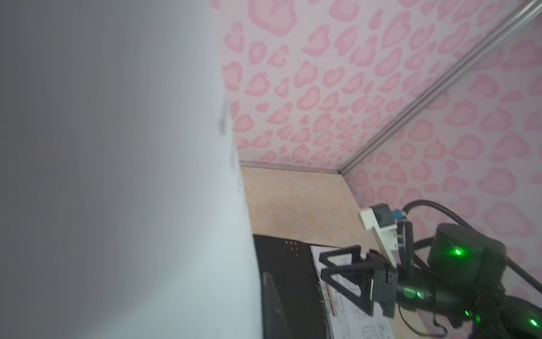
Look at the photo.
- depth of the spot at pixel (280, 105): 54 cm
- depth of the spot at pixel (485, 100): 60 cm
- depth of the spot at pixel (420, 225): 71 cm
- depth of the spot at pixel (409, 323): 60 cm
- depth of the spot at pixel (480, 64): 61 cm
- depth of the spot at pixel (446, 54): 59 cm
